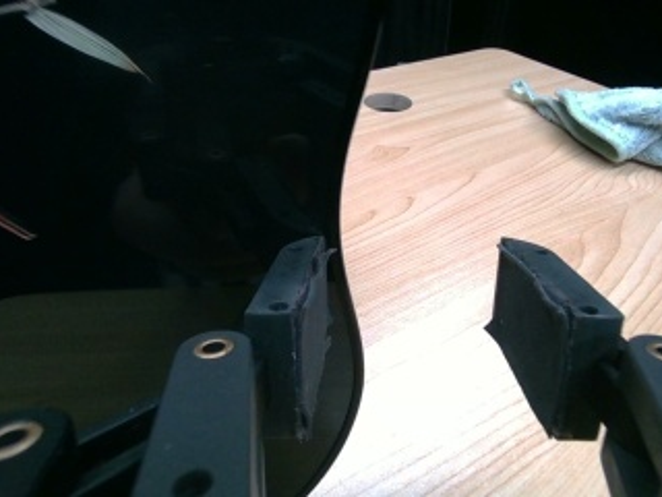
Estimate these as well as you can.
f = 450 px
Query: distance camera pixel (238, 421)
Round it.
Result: Around 6 cm.
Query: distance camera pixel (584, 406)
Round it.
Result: Around 7 cm.
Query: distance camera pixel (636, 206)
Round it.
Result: Around 31 cm.
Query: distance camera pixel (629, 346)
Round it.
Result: Around 6 cm.
